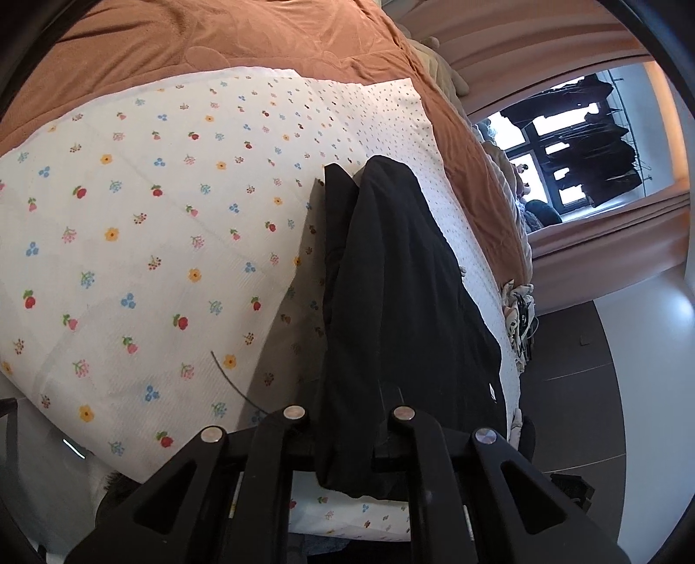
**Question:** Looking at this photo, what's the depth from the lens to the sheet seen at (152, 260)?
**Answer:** 10.0 centimetres

